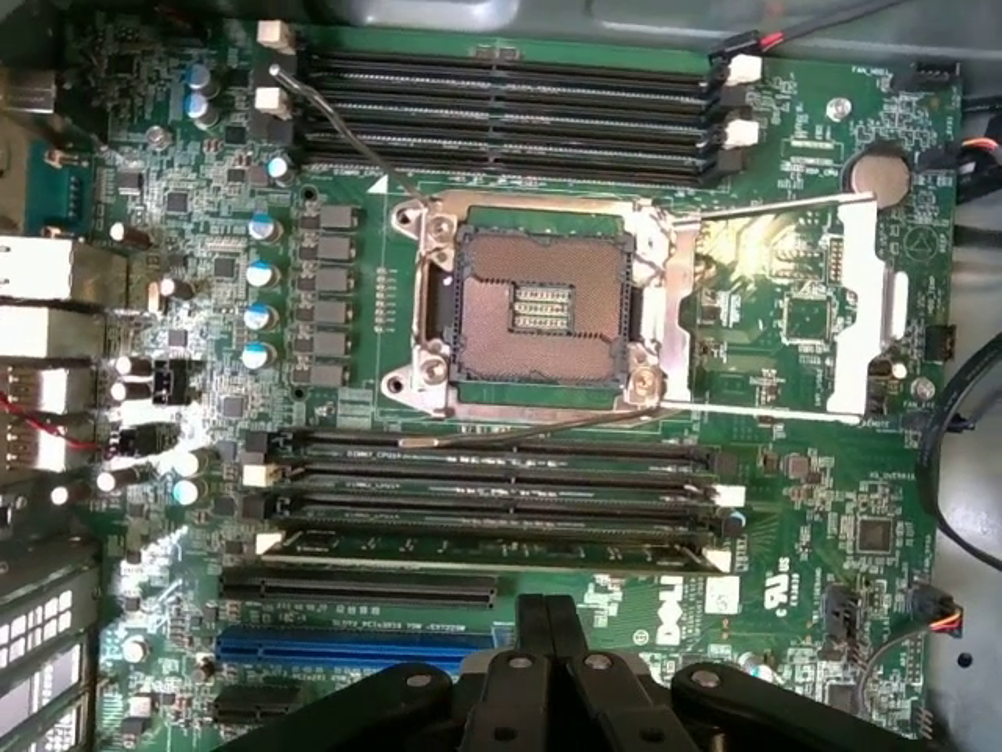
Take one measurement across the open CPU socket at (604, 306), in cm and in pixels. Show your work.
True size: about 13.9 cm
Edges: (414, 306), (907, 308)
Apparent size = sqrt((907 - 414)^2 + (308 - 306)^2) = 493 px
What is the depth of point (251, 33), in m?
0.203
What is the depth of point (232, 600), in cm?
19.8
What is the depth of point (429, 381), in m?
0.201
